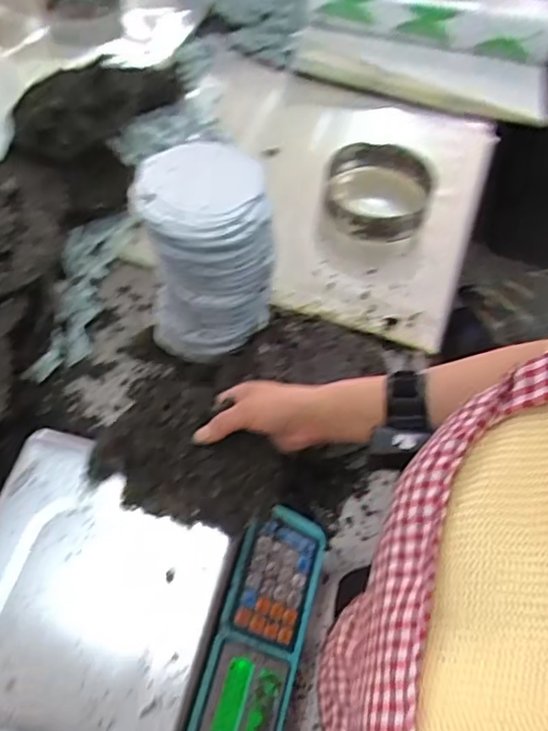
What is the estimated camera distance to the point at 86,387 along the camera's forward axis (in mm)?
848

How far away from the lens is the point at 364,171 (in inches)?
42.32

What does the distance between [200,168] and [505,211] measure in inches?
41.19

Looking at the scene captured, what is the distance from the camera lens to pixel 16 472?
1.974ft

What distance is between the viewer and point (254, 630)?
0.570 m

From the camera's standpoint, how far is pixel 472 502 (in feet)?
0.923

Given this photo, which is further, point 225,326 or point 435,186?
point 435,186

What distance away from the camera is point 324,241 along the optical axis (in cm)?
101.6

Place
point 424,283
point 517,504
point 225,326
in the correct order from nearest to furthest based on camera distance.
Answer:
point 517,504
point 225,326
point 424,283

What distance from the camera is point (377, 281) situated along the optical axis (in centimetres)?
95.3

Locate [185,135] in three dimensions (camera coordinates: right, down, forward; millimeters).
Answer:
(-149, -383, 1094)

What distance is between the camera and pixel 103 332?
906 millimetres

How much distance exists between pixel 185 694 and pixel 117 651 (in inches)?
2.70

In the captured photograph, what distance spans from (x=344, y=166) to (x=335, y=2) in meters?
0.494

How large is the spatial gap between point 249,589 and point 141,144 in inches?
30.60

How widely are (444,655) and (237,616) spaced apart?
0.353m

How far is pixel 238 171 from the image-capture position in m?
0.835

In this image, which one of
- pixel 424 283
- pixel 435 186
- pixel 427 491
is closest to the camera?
pixel 427 491

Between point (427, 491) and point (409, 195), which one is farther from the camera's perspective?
point (409, 195)

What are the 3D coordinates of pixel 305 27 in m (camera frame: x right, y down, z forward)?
(0.062, -0.662, 1.301)

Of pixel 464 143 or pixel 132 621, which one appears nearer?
pixel 132 621

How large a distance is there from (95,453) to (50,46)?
40.19 inches

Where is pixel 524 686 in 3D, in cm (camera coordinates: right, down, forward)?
(9.4, 12.0, 22.6)
